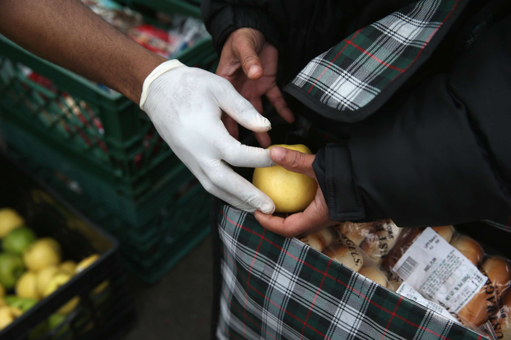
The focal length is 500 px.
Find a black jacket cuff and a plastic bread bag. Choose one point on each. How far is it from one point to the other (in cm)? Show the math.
Black jacket cuff: pixel (338, 183), depth: about 50.0 cm
Plastic bread bag: pixel (366, 261), depth: about 58.6 cm
Offset in the image plane: about 10.4 cm
Depth offset = 58.6 - 50.0 = 8.6 cm
Straight-line distance = sqrt(offset in the image plane^2 + depth offset^2) = sqrt(10.4^2 + 8.6^2) = 13.5 cm
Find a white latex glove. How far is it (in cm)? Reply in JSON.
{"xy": [206, 132], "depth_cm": 57.6}
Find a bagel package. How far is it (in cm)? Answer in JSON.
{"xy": [346, 252], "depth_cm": 57.5}
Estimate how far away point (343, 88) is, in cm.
48.4
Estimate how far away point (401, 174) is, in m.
0.48
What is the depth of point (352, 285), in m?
0.49
